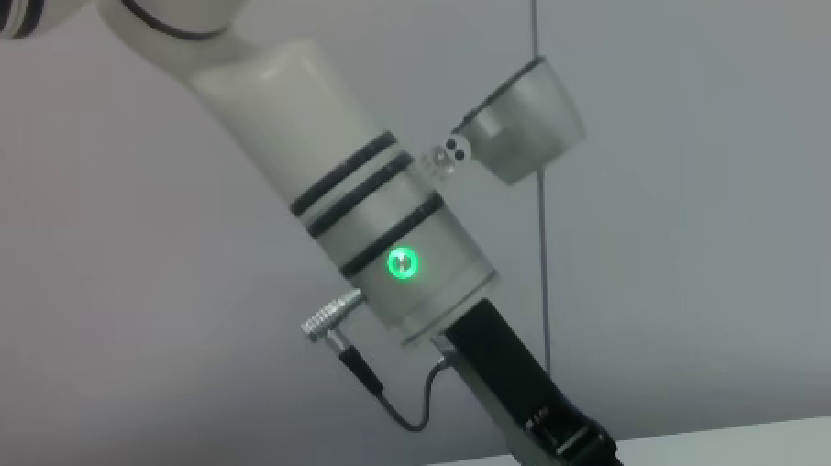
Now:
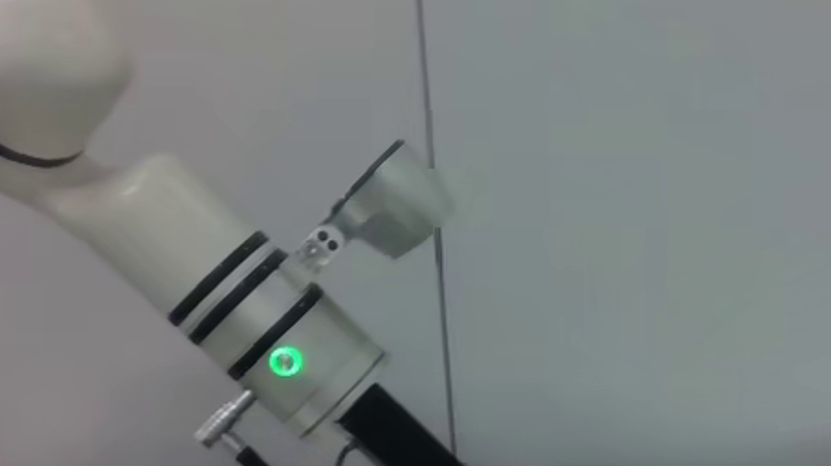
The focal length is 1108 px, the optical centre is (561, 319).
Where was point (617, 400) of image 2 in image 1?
[708, 321]
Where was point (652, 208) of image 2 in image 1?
[752, 125]
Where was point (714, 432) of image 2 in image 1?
[806, 356]
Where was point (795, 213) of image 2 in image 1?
out of view
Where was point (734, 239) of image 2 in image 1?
out of view
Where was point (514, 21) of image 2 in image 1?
out of view
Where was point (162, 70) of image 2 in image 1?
out of view
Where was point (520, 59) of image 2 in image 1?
out of view
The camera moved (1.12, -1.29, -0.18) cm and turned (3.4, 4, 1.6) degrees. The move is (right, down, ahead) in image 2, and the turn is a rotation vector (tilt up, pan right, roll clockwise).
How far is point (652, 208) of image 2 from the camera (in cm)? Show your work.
Same point in image 1: (752, 125)
Lens distortion: small
Without the rotation = (752, 125) rotated by (-3.4, -4, -1.6) degrees = (667, 190)
Disparity in y = 190 - 208 = -18 px
Pixels from centre = 190 - 319 = -129 px
Depth = (focal length * move down - pixels from centre * move ahead) / disparity = (1108 * (-1.29) - (-129) * (-0.18)) / (-18) = (-1429.32 - 23.22) / (-18) = -1452.54 / (-18) = 80.7 cm
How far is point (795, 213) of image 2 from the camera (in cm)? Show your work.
Same point in image 1: out of view, so can't triangulate
Depth ≈ 83.2 cm
